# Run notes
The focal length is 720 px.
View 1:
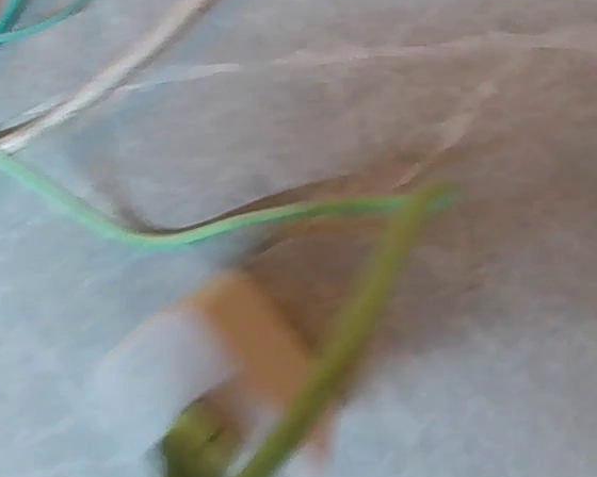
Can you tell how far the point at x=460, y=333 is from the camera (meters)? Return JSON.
{"result_m": 0.179}
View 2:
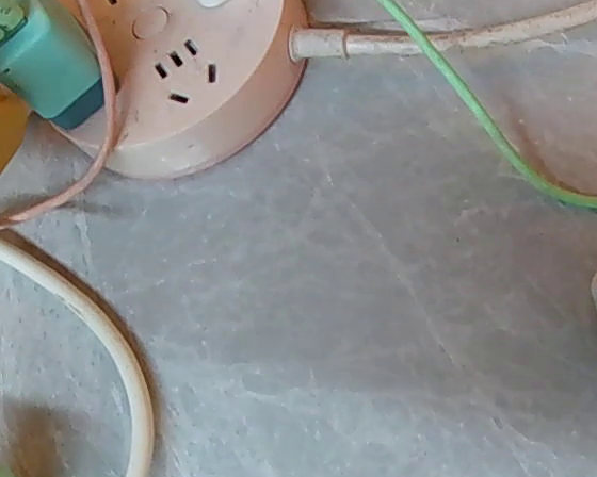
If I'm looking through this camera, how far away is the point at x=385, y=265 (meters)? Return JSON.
{"result_m": 0.221}
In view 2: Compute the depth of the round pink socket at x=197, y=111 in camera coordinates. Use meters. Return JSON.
{"result_m": 0.223}
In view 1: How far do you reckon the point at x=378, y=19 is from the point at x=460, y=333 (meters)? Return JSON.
{"result_m": 0.095}
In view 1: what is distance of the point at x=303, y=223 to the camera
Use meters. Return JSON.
{"result_m": 0.201}
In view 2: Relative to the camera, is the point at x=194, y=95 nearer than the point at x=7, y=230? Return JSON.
{"result": true}
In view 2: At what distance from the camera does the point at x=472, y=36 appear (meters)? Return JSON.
{"result_m": 0.222}
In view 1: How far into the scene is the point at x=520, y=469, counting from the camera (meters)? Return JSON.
{"result_m": 0.166}
